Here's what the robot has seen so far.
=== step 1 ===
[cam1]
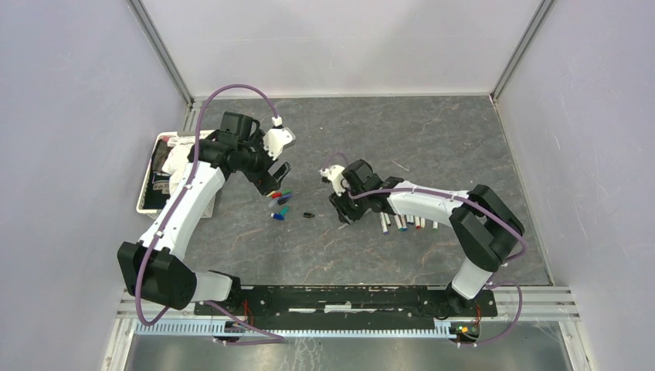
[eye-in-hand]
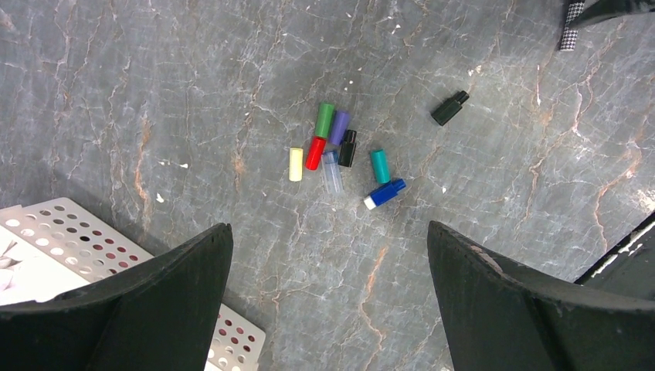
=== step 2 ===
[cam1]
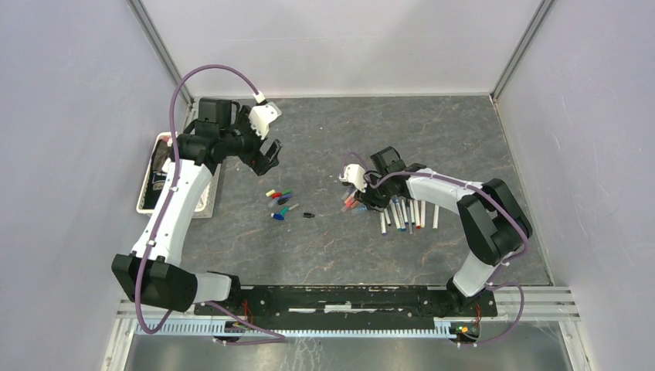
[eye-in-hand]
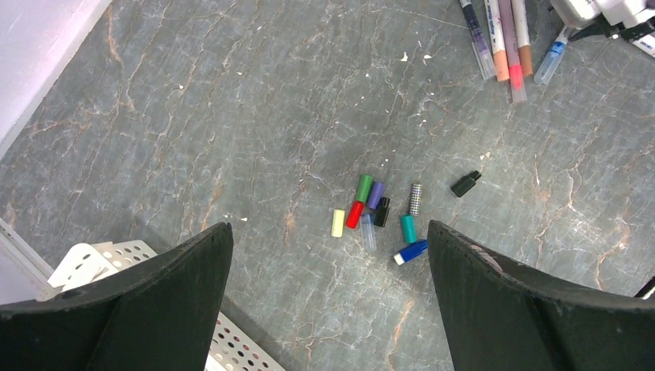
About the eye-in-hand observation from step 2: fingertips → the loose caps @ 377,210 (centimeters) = 23.2
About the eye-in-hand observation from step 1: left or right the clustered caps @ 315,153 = left
